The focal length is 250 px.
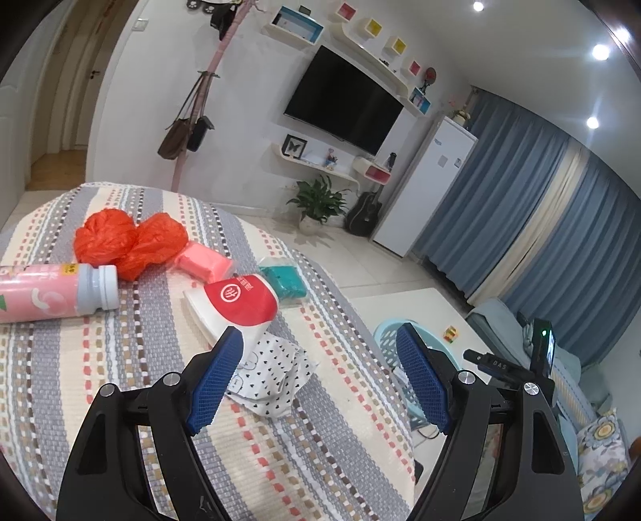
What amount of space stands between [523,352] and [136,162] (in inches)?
121.71

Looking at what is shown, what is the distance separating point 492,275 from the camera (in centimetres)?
224.3

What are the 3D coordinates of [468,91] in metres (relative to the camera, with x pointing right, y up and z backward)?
(1.965, 2.310, -2.217)

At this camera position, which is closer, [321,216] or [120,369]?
[120,369]

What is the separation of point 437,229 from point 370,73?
191.7 cm

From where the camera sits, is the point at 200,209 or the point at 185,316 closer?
the point at 185,316

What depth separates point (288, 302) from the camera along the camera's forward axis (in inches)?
11.94

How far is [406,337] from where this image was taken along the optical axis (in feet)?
0.337

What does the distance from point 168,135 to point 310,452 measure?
149.7 centimetres

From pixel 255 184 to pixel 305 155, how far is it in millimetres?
482

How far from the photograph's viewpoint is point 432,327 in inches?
43.78

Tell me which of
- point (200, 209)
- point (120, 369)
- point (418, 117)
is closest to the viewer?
point (120, 369)

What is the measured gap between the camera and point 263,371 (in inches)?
8.22

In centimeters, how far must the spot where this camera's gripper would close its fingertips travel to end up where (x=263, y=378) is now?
11.2

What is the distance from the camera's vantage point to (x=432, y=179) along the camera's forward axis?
2361mm

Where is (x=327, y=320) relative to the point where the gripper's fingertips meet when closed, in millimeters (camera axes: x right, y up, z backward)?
(8, -35, -177)

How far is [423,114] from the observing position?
216.4 cm

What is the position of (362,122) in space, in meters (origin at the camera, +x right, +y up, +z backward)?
(0.371, 1.264, -1.899)

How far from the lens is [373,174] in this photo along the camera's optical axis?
231.0 cm

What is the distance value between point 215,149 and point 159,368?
68.36 inches

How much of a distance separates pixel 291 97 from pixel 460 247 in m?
2.345

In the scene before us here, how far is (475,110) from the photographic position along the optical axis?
2.228 m

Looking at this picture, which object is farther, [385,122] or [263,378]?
[385,122]

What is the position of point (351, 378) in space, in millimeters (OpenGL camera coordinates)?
(34, -126, -253)

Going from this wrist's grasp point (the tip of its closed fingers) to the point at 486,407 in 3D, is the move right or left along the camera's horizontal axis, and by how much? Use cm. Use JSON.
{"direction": "right", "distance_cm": 5.3}

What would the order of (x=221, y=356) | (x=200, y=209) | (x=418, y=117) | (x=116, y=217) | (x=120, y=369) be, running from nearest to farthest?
1. (x=221, y=356)
2. (x=120, y=369)
3. (x=116, y=217)
4. (x=200, y=209)
5. (x=418, y=117)

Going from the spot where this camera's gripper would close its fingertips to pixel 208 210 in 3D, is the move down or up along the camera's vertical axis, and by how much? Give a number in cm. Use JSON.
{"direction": "up", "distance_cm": 12.3}
